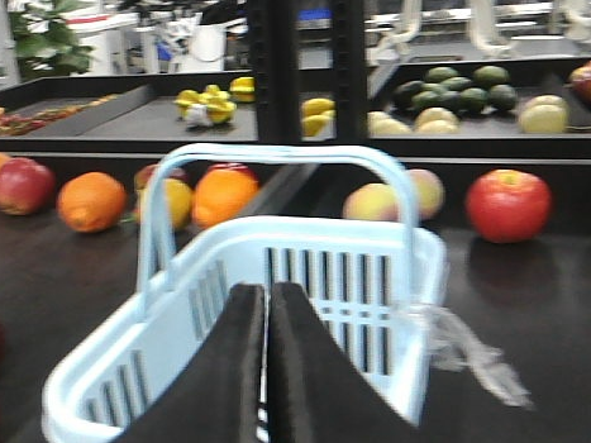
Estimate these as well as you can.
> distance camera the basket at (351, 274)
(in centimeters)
Close to 53 cm.
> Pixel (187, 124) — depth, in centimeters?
Depth: 151 cm.
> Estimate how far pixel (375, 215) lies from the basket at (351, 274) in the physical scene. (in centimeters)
My estimate is 29 cm.
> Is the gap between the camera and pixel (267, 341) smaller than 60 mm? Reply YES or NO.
NO
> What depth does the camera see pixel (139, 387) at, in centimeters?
Depth: 43 cm.
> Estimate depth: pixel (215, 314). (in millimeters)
About 529 mm from the camera.
